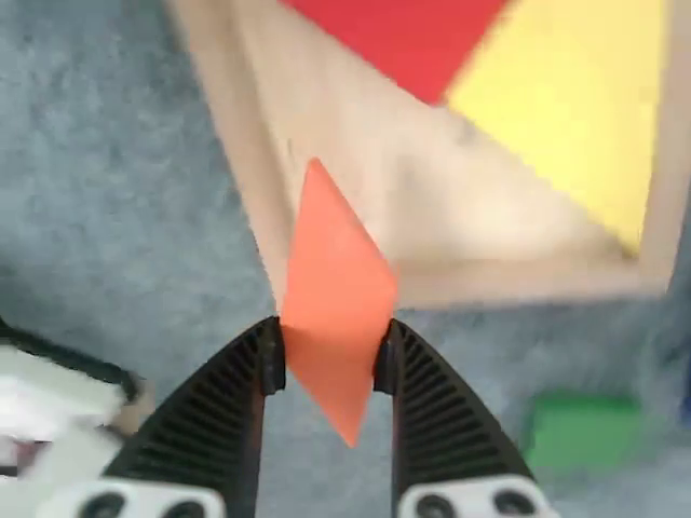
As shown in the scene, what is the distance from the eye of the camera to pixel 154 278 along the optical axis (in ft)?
0.59

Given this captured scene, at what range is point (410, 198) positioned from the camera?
6.07 inches

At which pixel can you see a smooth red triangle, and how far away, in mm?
(404, 32), 124 mm

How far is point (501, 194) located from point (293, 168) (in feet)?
0.21

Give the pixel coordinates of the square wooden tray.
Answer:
(220, 119)

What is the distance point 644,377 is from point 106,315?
8.24 inches

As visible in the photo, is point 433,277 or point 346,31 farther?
point 433,277

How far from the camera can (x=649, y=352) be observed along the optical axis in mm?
182

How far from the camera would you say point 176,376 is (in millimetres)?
209

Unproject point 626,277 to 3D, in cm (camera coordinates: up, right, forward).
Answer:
(-0.8, 9.1, 15.7)

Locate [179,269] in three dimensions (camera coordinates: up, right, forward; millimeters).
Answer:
(-6, -58, 178)

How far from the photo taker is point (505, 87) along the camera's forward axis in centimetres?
13.1

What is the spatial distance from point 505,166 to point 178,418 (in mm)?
111

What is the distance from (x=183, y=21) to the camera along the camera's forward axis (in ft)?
0.42

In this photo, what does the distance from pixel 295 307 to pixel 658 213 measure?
0.360 feet

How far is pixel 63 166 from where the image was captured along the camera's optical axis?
158mm

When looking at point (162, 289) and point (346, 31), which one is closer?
point (346, 31)

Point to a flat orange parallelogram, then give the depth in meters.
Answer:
[334, 297], 0.118 meters

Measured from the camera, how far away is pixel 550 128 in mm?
136

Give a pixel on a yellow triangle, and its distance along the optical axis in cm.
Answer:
[571,98], 13.1 cm
